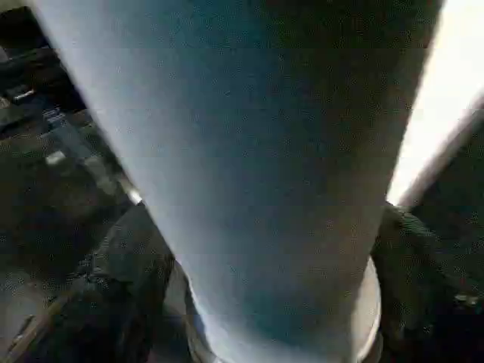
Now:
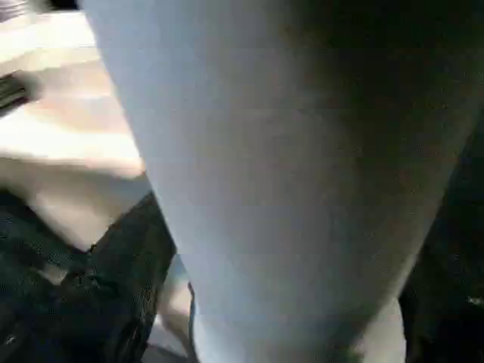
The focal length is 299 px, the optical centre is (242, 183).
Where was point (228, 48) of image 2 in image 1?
out of view
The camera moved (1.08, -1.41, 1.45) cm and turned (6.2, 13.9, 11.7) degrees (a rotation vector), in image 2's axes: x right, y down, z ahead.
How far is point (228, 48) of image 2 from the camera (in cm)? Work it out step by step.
In image 1: out of view, so can't triangulate
Depth by eye ≈ 4.0 cm
